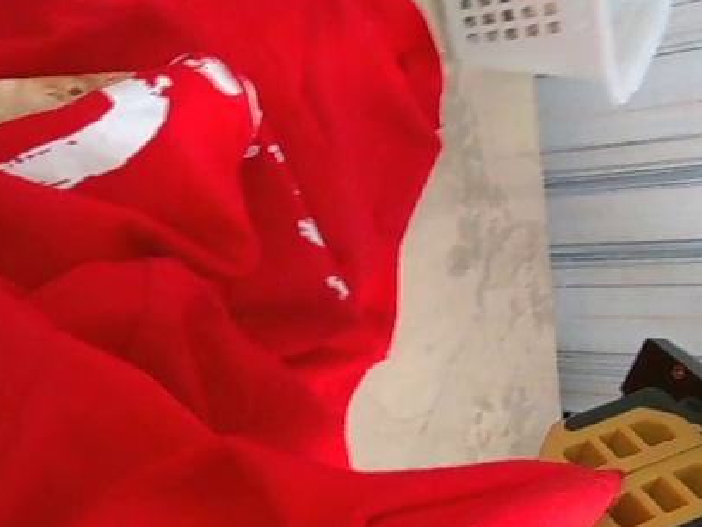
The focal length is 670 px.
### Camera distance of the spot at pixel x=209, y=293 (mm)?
The spot at pixel x=209, y=293 sits about 173 millimeters away.

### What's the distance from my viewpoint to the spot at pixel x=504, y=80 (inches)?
I'd estimate 21.0 inches.

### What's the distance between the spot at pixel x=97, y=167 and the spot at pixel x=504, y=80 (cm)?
I get 43.3 centimeters.

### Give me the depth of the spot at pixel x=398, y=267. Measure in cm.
Somewhere near 36.3 centimeters.

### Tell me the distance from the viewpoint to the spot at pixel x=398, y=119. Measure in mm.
354 millimeters or so.

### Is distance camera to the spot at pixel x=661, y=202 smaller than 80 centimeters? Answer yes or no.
Yes

